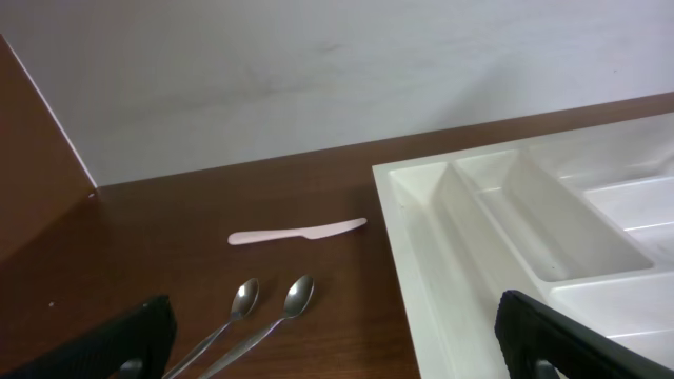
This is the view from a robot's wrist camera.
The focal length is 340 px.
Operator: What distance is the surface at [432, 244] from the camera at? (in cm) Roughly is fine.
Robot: Somewhere near 36 cm.
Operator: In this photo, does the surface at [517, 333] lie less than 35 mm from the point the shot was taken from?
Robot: no
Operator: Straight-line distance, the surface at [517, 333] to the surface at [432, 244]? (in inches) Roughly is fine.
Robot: Estimated: 11 in.
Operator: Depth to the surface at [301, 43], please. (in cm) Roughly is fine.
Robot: The depth is 55 cm.
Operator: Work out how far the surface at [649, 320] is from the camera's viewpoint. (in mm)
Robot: Close to 233 mm.
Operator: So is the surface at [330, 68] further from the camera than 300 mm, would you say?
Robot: yes
